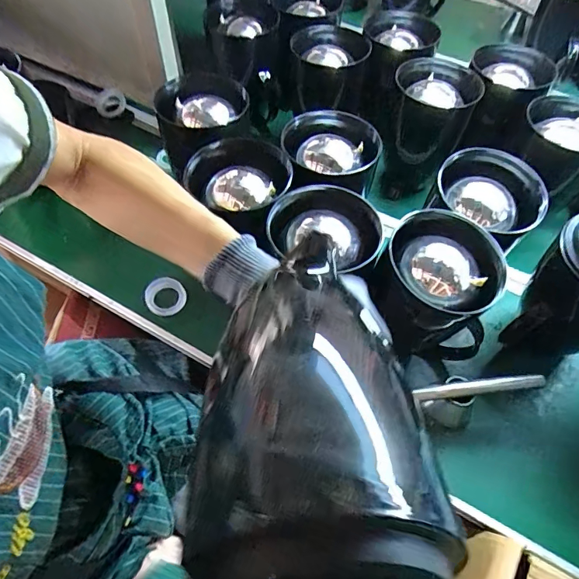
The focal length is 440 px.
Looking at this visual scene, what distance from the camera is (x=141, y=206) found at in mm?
389

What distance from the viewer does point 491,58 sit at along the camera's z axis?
2.444 ft

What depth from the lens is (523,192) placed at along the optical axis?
57.3 centimetres

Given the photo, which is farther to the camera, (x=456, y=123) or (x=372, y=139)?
(x=456, y=123)

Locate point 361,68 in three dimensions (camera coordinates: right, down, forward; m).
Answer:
(0.110, -0.337, 0.680)

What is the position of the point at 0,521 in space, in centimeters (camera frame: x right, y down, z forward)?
(-18.9, 15.2, 29.0)

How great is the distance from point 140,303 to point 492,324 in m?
0.513

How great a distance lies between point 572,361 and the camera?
0.601 meters

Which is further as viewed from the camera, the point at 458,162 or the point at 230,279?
the point at 458,162

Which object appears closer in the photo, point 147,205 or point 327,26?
point 147,205

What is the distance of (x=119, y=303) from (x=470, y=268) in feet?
1.551

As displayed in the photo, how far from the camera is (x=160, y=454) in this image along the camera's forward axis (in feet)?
1.553

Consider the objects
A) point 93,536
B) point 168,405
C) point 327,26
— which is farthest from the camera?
point 327,26

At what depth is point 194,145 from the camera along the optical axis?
0.598 metres

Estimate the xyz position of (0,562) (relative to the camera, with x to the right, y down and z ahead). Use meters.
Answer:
(-0.185, 0.174, 0.284)

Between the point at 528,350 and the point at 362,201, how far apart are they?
29.2 cm

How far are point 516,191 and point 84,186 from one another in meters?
0.512

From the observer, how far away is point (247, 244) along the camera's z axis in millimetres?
357

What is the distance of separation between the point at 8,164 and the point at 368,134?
43.0cm

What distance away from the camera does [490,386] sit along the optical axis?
53.1 cm

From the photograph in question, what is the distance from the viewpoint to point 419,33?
75.7 cm

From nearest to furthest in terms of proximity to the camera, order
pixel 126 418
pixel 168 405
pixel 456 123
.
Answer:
1. pixel 126 418
2. pixel 168 405
3. pixel 456 123

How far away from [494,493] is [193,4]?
53.02 inches
